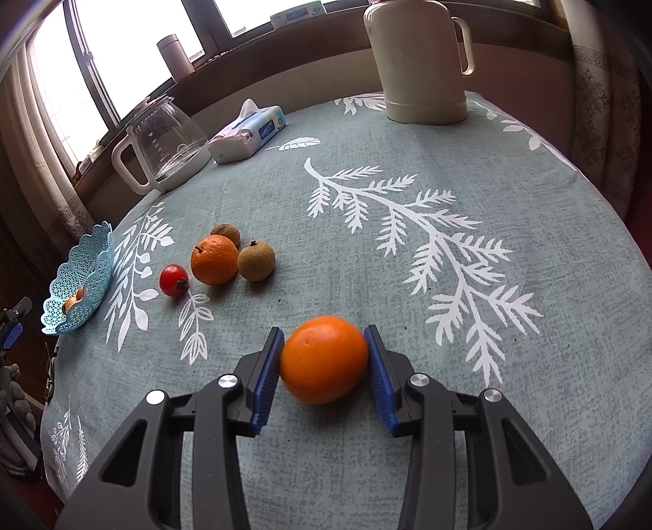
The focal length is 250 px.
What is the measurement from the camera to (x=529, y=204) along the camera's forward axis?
14.0cm

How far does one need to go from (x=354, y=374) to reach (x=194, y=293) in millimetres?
159

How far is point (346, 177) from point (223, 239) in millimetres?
125

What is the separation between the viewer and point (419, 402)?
69mm

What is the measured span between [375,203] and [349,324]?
11.5cm

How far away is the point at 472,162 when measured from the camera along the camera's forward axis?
19.0 cm

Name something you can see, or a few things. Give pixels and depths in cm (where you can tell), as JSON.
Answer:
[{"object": "red tomato", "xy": [173, 279], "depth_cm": 18.9}, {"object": "white kettle", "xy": [419, 61]}, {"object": "orange", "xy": [323, 367], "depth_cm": 9.4}, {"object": "basket", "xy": [82, 281]}]

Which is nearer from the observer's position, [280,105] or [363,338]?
[363,338]

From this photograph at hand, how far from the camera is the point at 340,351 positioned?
97mm

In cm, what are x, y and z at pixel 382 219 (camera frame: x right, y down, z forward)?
(4.2, -3.6, 17.7)

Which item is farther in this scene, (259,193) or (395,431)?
(259,193)

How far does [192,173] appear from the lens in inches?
17.12

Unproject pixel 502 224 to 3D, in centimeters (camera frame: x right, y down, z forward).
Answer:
(12.3, -3.1, 13.9)

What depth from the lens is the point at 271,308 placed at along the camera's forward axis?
0.160m

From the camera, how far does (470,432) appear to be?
0.198ft

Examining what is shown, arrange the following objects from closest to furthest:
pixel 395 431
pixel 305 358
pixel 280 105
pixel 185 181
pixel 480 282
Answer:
pixel 395 431, pixel 305 358, pixel 480 282, pixel 185 181, pixel 280 105

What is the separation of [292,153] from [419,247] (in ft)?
0.753

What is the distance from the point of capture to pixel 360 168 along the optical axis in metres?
0.227
